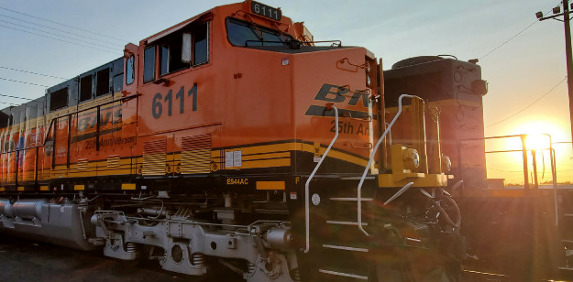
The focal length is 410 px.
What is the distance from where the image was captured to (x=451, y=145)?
9.37 meters

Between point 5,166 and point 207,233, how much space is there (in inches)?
356

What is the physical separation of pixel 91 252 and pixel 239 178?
568 centimetres

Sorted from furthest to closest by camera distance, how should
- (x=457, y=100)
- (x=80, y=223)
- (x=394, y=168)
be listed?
(x=457, y=100) → (x=80, y=223) → (x=394, y=168)

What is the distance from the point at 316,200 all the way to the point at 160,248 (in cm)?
360

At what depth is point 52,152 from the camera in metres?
9.02

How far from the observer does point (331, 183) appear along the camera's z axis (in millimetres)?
4536

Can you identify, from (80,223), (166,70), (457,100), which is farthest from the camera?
(457,100)

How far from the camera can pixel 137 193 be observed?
6.72m

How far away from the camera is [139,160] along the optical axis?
644 centimetres

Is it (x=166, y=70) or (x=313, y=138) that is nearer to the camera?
(x=313, y=138)

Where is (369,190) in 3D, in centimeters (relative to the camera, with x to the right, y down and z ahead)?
(86, 53, 436)

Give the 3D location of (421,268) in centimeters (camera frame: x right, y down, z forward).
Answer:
(135, 129, 417)

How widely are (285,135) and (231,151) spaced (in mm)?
848

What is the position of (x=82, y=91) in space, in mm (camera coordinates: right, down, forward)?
(-4378, -1071, 8563)

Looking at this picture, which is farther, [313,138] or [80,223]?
[80,223]

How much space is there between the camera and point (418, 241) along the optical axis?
4.13m

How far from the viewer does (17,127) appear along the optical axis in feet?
36.5

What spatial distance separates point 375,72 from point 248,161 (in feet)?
6.32

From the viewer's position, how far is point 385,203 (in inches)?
172

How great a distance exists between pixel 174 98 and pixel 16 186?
6721 mm

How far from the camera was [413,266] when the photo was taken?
4045 millimetres

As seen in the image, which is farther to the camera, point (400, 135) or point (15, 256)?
point (15, 256)
